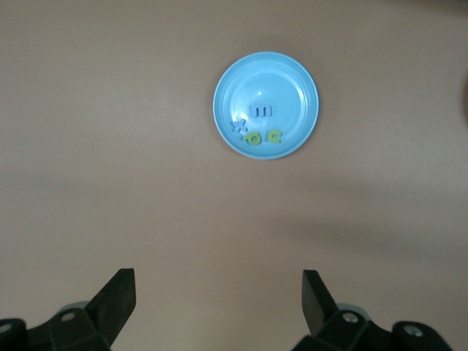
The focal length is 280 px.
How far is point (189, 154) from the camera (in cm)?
58.3
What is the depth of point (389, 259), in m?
0.575
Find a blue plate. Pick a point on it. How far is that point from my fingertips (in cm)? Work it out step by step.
Where the fingertips would meet: at (218, 285), depth ≈ 16.4 cm
Blue plate: at (265, 102), depth ≈ 55.6 cm
Forward = object depth − fingertip depth = 55.6 − 16.4 = 39.2 cm
Right of the fingertips ≈ 6.8 cm
Down from the fingertips ≈ -21.1 cm
Distance = √(forward² + right² + down²) = √(39.2² + 6.8² + (-21.1)²) = 45.0 cm
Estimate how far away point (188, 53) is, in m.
0.561
